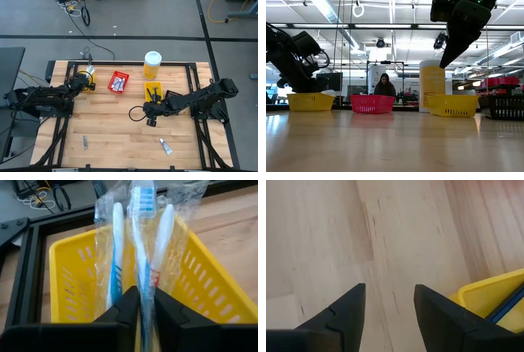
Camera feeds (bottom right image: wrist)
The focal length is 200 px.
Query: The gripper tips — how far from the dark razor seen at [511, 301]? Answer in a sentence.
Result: The dark razor seen at [511, 301] lies roughly 19 cm from the fingertips.
